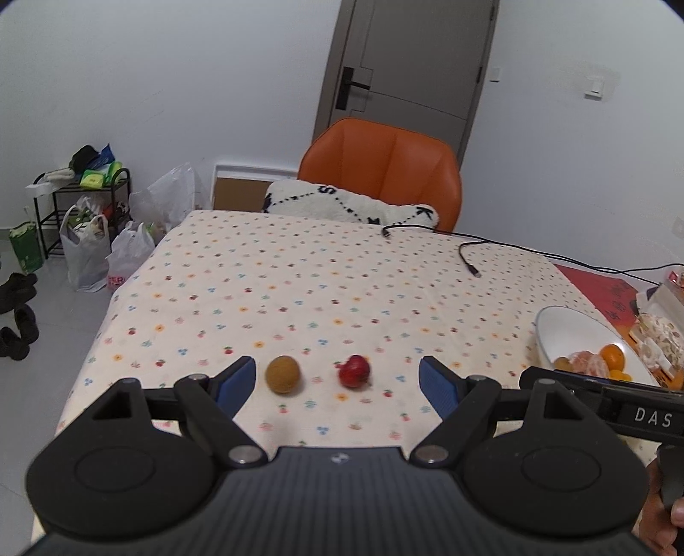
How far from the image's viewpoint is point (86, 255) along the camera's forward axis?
115.6 centimetres

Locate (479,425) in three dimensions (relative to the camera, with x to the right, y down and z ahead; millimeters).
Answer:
(36, 36, 72)

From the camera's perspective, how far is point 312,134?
60.56 inches

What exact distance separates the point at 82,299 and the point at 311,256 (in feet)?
4.90

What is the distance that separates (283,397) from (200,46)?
1.72 m

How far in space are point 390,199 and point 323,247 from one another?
1.885 feet

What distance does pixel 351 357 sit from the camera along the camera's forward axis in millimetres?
236

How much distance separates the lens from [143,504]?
38 mm

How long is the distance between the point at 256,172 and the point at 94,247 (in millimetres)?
929

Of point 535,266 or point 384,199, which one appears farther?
point 384,199

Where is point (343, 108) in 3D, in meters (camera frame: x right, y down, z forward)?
(0.018, -0.920, 1.476)

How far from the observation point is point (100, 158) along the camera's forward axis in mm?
1230

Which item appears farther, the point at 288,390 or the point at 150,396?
the point at 288,390

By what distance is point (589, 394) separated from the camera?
113mm

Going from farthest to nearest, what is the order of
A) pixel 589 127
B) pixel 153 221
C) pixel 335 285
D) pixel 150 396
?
pixel 153 221 → pixel 589 127 → pixel 335 285 → pixel 150 396

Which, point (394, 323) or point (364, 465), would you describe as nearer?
point (364, 465)

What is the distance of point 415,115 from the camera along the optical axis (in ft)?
5.06

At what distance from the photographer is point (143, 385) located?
7.55 inches

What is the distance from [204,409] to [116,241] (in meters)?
1.45

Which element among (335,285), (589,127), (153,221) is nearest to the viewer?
(335,285)

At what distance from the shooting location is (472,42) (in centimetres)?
131.4

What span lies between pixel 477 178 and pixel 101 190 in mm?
2019

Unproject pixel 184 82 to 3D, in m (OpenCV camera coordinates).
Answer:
(-0.796, -1.039, 1.236)
